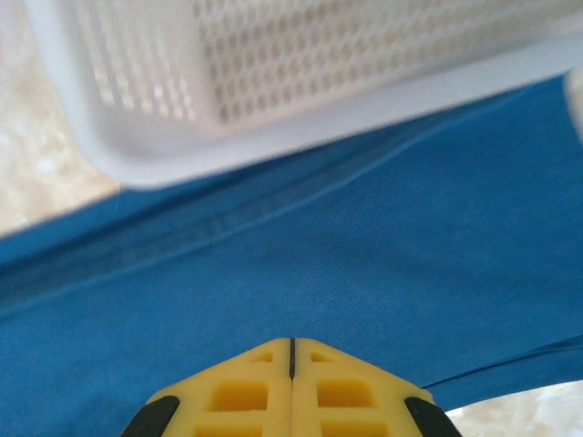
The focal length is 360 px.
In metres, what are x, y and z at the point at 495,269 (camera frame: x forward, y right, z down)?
(0.246, 0.141, 0.032)

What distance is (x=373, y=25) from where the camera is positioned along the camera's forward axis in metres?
0.243

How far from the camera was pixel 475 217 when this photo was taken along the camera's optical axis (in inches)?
9.65

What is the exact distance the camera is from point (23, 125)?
0.290 m

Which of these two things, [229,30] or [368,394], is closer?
[368,394]

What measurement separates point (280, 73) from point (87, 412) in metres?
0.312

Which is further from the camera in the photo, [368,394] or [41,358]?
[41,358]

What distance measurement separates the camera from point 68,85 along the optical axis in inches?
6.58

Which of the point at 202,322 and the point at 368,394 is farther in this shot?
the point at 202,322

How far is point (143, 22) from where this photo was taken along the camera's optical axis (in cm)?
22.1

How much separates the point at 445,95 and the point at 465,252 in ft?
0.453

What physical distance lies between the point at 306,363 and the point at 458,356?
0.222 metres

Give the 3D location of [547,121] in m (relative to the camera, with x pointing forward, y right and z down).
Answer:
(0.234, 0.169, -0.067)

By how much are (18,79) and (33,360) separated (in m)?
0.232

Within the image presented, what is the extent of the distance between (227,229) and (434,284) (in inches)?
6.12

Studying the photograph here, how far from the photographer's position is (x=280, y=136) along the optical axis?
0.516ft

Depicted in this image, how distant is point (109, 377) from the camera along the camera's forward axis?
0.290m

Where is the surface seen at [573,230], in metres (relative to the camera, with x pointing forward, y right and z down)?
(0.237, 0.189, 0.006)

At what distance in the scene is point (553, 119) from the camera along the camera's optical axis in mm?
234

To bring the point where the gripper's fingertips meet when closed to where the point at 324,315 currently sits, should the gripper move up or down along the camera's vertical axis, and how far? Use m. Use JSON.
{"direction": "down", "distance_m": 0.033}

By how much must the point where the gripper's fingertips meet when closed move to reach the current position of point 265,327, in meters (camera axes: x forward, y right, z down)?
(0.179, -0.020, 0.044)

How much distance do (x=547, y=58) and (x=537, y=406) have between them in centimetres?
23.4

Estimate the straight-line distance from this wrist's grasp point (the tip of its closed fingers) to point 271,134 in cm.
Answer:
9.9

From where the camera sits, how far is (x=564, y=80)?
0.760 ft

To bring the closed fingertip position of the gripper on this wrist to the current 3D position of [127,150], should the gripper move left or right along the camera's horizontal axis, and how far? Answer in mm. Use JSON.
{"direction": "left", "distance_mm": 80}
